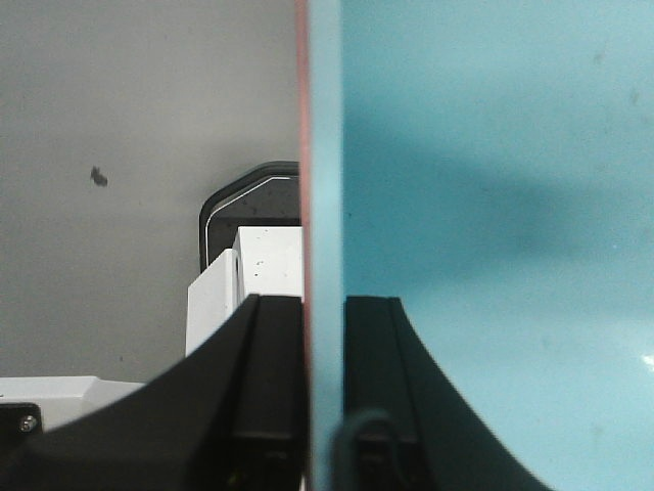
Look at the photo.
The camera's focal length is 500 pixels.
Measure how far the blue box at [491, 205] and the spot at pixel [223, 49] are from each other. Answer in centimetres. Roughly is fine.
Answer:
approx. 94 cm
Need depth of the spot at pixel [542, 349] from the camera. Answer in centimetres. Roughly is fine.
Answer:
approx. 18 cm
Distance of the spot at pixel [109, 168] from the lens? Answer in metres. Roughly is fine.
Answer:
approx. 0.97 m
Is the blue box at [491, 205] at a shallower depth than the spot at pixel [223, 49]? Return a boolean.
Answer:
true
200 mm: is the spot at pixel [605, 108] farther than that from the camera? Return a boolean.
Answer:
false
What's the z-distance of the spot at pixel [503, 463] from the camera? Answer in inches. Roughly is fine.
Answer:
approx. 3 in
